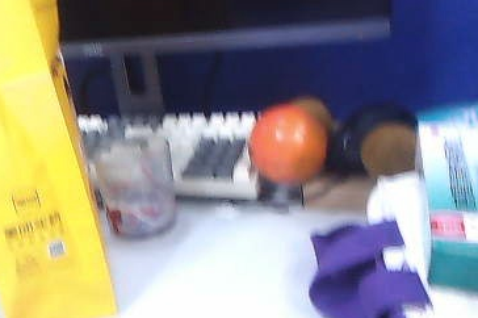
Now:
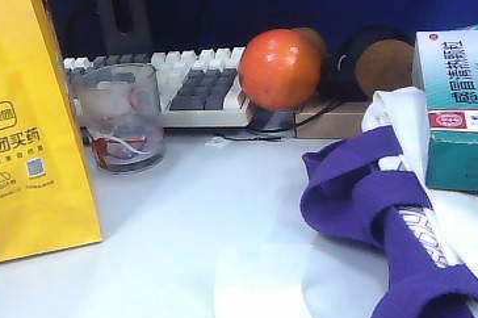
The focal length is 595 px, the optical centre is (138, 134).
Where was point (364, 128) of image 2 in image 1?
[369, 216]
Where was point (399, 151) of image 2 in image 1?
[402, 243]
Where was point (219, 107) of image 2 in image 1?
[230, 177]
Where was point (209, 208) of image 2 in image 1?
[220, 284]
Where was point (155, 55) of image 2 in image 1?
[166, 117]
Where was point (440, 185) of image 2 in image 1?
[441, 283]
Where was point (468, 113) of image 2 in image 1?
[466, 220]
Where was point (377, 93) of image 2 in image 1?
[381, 180]
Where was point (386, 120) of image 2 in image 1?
[391, 213]
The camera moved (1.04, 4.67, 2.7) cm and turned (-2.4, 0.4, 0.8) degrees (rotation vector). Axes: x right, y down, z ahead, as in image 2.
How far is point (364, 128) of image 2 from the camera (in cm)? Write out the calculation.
Same point in image 1: (369, 216)
Lens distortion: small
Corrected for the turn = (369, 216) rotated by (2.4, -0.4, -0.8) degrees = (364, 187)
Disparity in y = 187 - 128 = 59 px
Pixels from centre = 187 - 134 = 53 px
Depth = (focal length × move down - pixels from centre × move ahead) / disparity = (595 × 4.67 - 53 × 2.7) / 59 = (2778.65 - 143.1) / 59 = 2635.55 / 59 = 44.7 cm
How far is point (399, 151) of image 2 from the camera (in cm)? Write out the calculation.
Same point in image 1: (402, 243)
Lens distortion: small
Corrected for the turn = (402, 243) rotated by (2.4, -0.4, -0.8) degrees = (397, 214)
Disparity in y = 214 - 151 = 63 px
Pixels from centre = 214 - 134 = 80 px
Depth = (focal length × move down - pixels from centre × move ahead) / disparity = (595 × 4.67 - 80 × 2.7) / 63 = (2778.65 - 216) / 63 = 2562.65 / 63 = 40.7 cm
